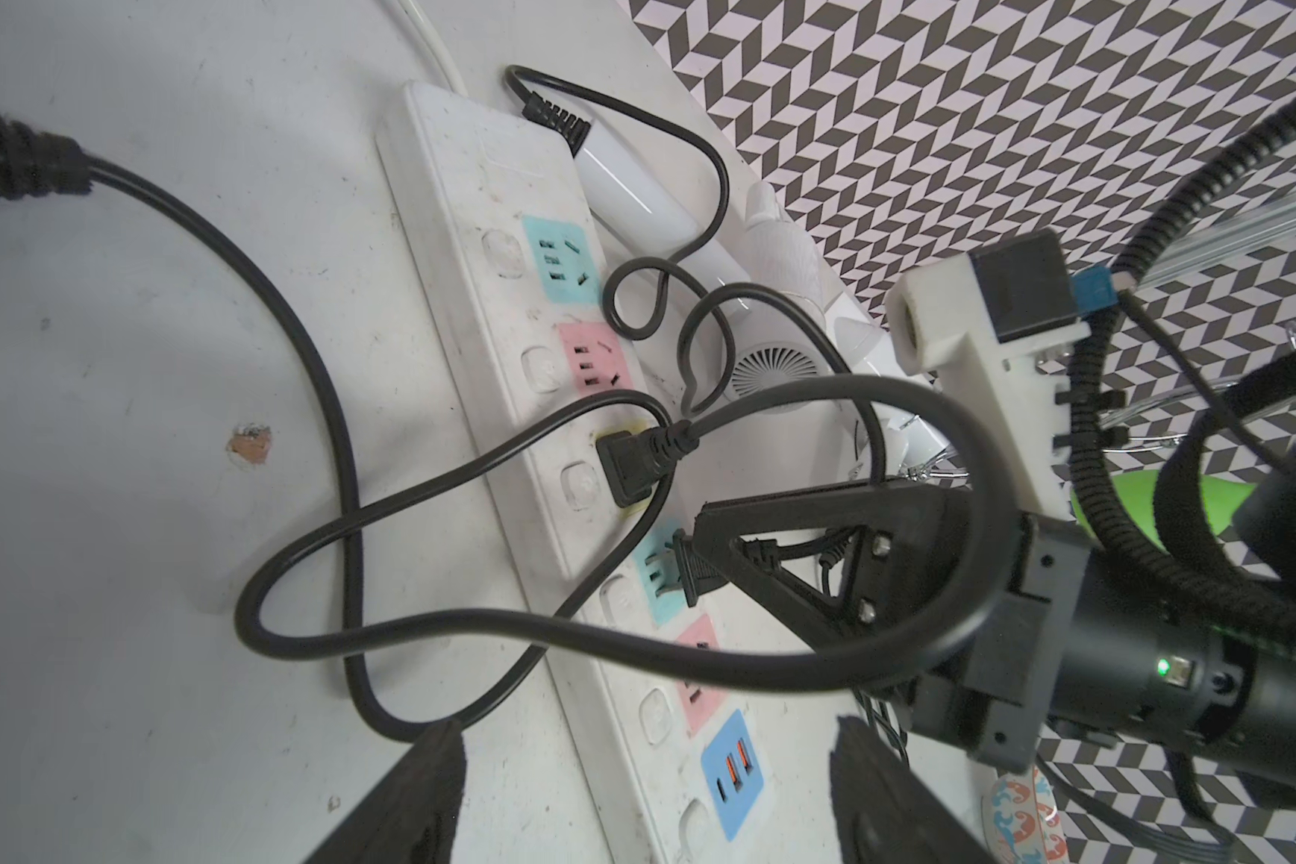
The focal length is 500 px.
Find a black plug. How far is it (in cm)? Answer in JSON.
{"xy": [636, 458], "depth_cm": 19.9}
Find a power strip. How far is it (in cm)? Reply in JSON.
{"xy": [677, 759], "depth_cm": 19.2}
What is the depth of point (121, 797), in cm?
11.0
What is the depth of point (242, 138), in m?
0.163
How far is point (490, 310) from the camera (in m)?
0.186
